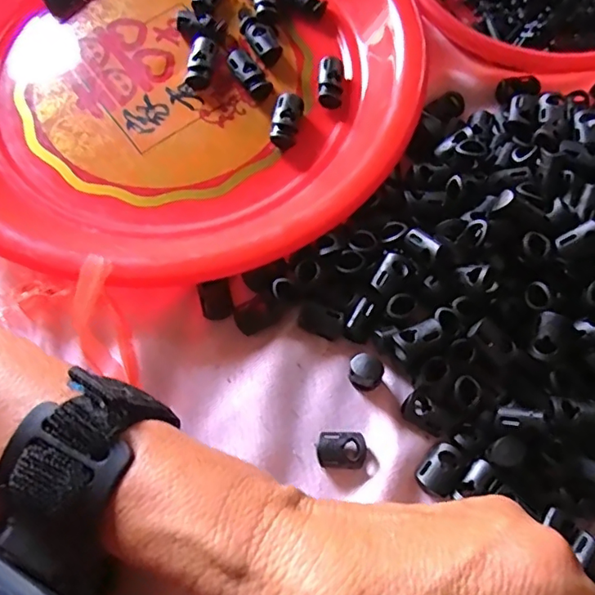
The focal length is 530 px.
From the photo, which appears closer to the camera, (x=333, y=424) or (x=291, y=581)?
(x=291, y=581)

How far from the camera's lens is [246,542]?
5.74 inches

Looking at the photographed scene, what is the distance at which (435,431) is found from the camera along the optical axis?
8.64 inches

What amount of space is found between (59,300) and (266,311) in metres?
0.091

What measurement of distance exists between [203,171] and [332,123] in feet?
0.242

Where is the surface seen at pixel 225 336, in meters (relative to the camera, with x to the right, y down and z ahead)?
(-0.032, 0.018, 0.240)

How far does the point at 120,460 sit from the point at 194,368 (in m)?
0.079

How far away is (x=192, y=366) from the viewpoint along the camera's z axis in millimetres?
235

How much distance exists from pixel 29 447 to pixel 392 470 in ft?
0.437

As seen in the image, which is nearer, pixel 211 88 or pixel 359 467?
pixel 359 467

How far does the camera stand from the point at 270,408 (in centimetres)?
22.4

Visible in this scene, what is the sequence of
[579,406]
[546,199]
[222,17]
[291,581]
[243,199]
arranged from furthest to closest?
1. [222,17]
2. [243,199]
3. [546,199]
4. [579,406]
5. [291,581]

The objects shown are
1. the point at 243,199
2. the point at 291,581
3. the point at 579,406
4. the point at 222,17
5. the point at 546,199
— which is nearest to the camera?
the point at 291,581

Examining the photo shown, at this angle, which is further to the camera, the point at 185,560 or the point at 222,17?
the point at 222,17

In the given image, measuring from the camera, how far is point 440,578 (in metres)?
0.139

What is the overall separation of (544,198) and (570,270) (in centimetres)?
3.4

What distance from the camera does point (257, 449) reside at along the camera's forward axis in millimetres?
218

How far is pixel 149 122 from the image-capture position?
277 millimetres

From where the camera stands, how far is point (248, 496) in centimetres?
15.8

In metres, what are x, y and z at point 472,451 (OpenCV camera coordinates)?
(0.071, 0.063, 0.216)

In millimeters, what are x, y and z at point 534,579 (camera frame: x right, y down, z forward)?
(62, 73, 138)

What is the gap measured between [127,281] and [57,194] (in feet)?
0.247

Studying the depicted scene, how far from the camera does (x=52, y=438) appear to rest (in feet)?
0.523
